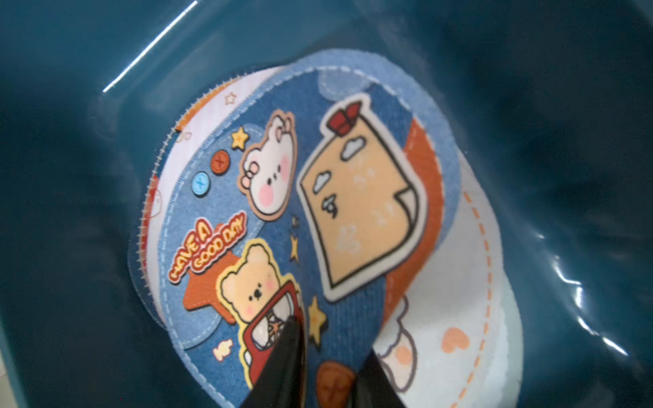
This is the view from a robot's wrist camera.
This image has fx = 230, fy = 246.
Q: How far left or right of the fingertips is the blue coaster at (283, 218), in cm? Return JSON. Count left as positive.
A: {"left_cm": 2.0}
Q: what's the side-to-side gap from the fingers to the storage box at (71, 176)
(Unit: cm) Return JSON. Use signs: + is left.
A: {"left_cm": 16.2}
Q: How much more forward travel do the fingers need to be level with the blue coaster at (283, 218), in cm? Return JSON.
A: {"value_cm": 3.4}
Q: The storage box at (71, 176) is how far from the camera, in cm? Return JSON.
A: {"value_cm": 14.7}
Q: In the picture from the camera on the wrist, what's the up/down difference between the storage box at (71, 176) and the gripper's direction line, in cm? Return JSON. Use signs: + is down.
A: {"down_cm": -3.6}
